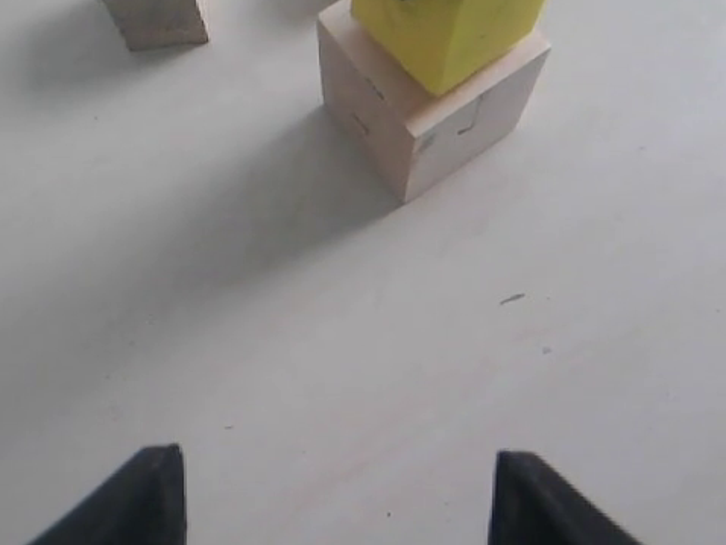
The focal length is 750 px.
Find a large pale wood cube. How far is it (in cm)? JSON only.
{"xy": [439, 119], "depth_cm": 33.9}
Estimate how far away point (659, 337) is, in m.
0.394
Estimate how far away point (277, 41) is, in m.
0.446
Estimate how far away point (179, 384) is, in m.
0.394
